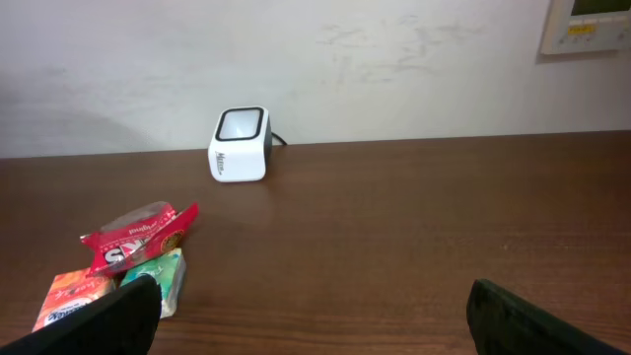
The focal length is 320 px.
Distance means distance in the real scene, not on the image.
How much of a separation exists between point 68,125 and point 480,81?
80.4 cm

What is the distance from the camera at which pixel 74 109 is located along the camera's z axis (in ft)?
2.090

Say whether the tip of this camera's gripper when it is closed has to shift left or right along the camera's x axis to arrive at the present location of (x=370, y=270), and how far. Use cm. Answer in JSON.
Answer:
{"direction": "right", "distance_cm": 6.0}

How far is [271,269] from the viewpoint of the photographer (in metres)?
0.343

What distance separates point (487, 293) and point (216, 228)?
376 mm

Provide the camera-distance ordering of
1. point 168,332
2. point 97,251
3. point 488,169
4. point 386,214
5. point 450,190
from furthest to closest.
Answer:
point 488,169, point 450,190, point 386,214, point 97,251, point 168,332

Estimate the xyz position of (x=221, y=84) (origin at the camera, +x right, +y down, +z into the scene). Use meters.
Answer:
(-0.167, -0.168, 0.584)

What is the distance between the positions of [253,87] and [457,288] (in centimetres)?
45.9

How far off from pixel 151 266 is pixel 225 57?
15.08 inches

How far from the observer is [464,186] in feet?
1.479

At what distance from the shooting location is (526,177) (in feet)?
1.510

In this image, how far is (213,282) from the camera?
33.3cm

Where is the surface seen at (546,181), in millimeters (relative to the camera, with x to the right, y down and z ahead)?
(329, 8, 446)

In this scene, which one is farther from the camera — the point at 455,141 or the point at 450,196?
the point at 455,141

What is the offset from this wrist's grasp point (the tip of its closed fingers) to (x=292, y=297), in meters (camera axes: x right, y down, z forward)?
(-0.019, 0.082, 0.214)

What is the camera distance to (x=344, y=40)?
0.529 metres

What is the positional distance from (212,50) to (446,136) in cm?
45.2

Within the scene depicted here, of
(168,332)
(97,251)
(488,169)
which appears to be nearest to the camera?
(168,332)

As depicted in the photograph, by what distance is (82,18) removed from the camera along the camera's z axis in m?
0.546

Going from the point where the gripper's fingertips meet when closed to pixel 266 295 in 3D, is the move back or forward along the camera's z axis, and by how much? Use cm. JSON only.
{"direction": "forward", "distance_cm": 21.8}

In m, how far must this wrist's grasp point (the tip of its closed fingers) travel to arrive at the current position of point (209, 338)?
0.229

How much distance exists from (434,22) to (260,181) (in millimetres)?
375

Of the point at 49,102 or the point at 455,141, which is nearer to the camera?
the point at 455,141

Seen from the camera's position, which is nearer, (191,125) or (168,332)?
(168,332)

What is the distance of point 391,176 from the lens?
0.496m

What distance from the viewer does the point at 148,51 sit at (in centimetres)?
56.5

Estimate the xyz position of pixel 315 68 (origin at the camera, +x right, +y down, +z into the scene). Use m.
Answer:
(0.004, -0.187, 0.556)
